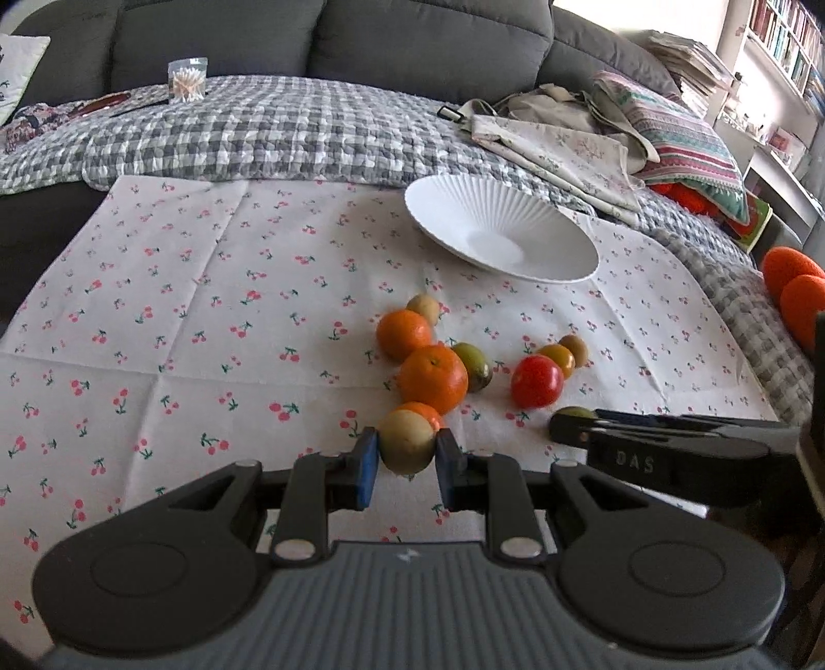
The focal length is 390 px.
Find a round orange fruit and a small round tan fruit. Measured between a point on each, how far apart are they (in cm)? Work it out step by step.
Round orange fruit: at (433, 373), depth ≈ 22.4 cm
Small round tan fruit: at (405, 433), depth ≈ 13.7 cm
Offset across the image ≈ 2.3 cm
Depth offset = 22.4 - 13.7 = 8.7 cm
Distance = √(offset across the image² + depth offset²) = √(2.3² + 8.7²) = 9.0 cm
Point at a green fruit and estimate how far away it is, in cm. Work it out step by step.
Position in the image: (479, 373)
Edges: (465, 343), (483, 388)
Apparent size = √((483 - 465)² + (388 - 343)²) = 48 px
Actual size ≈ 3.4 cm
Depth = focal length × actual size / apparent size = 390 × 3.4 / 48 = 27.6 cm
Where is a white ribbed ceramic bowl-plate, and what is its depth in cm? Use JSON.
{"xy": [491, 224], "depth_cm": 43.0}
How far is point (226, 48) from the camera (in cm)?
64.7
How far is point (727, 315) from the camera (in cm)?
39.6
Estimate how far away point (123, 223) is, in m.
0.324
